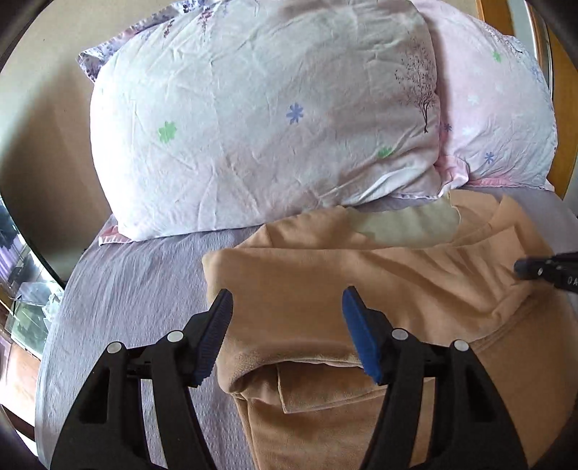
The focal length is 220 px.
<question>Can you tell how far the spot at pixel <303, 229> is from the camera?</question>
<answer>About 22.9cm.</answer>
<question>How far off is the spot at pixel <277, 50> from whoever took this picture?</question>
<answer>About 15.8cm.</answer>
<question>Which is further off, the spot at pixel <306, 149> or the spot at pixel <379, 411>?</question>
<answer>The spot at pixel <306, 149>.</answer>
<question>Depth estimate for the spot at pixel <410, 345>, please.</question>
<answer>About 6.7cm.</answer>
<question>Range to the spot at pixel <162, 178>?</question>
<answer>About 20.4cm.</answer>
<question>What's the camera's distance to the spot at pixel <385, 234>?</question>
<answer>About 23.4cm.</answer>
